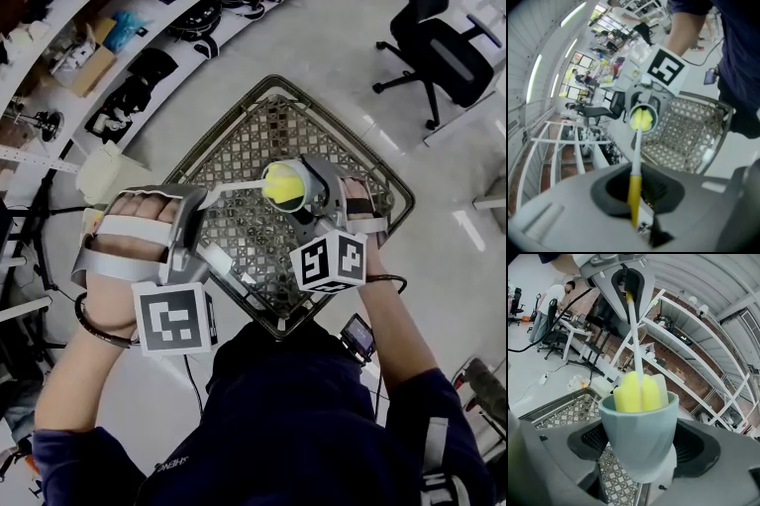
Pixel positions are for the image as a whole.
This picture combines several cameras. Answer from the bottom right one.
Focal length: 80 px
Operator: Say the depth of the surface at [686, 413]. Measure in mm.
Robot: 1401 mm
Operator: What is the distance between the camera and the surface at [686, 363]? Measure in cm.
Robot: 142.6 cm
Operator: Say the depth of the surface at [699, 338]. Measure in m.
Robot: 1.040 m
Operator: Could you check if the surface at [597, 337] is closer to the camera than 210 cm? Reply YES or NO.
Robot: YES
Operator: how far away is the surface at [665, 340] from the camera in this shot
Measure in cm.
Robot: 117.4 cm
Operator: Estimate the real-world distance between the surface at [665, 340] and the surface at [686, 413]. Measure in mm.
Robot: 1523 mm
